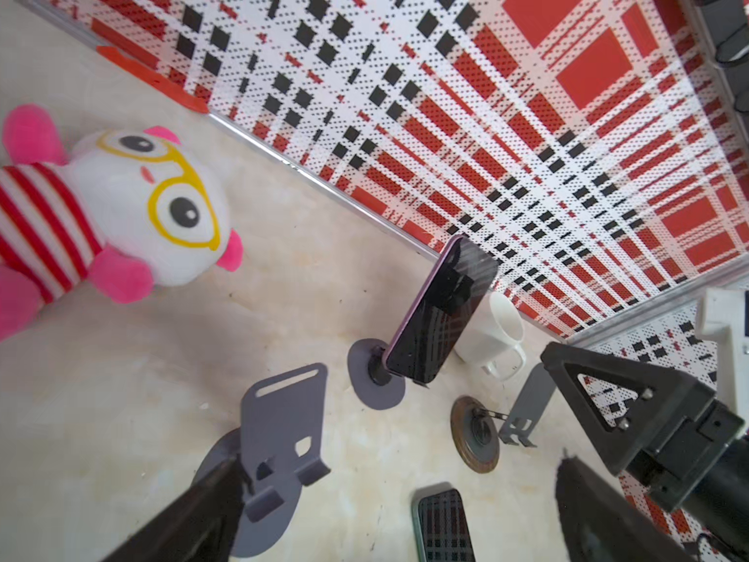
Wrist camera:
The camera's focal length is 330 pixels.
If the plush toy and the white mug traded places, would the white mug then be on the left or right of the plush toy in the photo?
left
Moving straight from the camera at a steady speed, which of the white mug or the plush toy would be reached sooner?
the plush toy
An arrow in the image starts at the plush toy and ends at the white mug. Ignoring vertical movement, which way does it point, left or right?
right
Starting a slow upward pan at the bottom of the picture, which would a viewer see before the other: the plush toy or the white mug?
the white mug
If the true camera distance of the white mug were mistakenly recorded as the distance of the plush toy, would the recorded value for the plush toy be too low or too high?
too high
